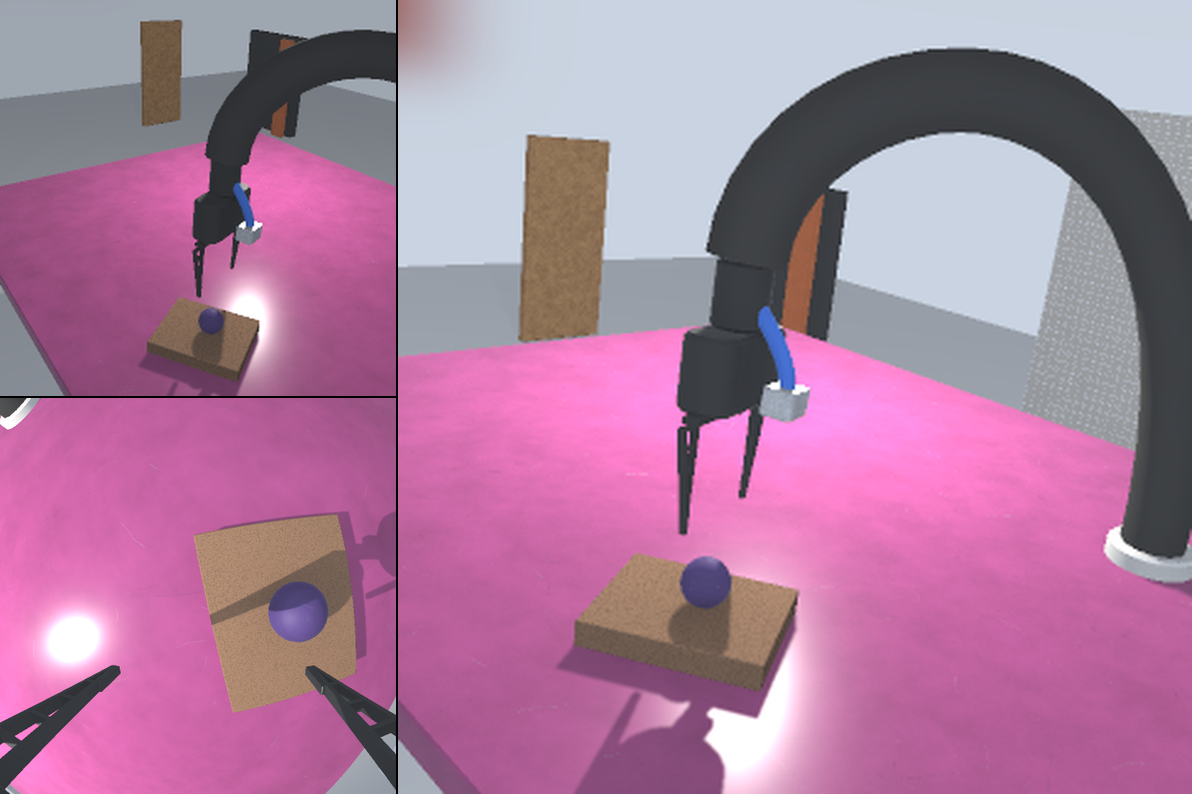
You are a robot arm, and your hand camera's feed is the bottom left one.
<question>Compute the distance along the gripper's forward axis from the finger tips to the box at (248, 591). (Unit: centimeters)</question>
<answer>5.0 centimeters in the pointing direction.</answer>
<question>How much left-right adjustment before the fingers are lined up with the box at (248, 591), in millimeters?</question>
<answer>24 millimeters right to line up with the box at (248, 591).</answer>
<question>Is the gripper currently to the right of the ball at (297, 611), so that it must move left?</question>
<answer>Nope</answer>
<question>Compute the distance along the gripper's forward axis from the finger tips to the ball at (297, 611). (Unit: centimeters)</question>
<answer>Around 1.4 centimeters to go.</answer>
